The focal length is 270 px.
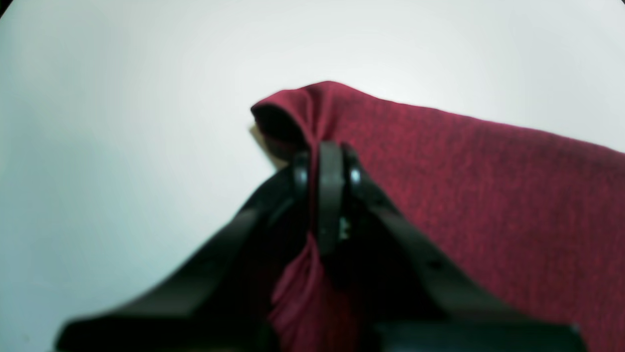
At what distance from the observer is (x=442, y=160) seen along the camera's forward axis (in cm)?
13.0

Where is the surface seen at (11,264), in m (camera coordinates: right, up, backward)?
(-0.133, -0.039, -0.120)

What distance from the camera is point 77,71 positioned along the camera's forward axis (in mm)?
150

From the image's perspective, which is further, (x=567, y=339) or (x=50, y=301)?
(x=50, y=301)

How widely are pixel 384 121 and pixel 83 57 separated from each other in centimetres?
16.9

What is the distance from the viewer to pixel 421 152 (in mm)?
131

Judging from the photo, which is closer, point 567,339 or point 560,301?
point 567,339

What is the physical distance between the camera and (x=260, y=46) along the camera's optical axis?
0.149 m

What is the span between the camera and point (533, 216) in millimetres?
121

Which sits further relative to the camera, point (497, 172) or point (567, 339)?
point (497, 172)

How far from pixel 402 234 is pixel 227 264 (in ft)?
0.146

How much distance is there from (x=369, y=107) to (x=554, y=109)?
0.298ft

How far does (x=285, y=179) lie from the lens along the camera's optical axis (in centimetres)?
10.0

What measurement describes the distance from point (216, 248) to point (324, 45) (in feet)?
0.405

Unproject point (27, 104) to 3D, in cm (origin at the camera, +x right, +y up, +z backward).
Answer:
(-15.2, 3.8, -14.5)

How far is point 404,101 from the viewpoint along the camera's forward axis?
0.135 m

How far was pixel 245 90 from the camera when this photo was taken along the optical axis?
141 mm

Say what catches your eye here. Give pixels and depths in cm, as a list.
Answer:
- t-shirt (493, 194): 12.5 cm
- table (120, 119): 13.9 cm
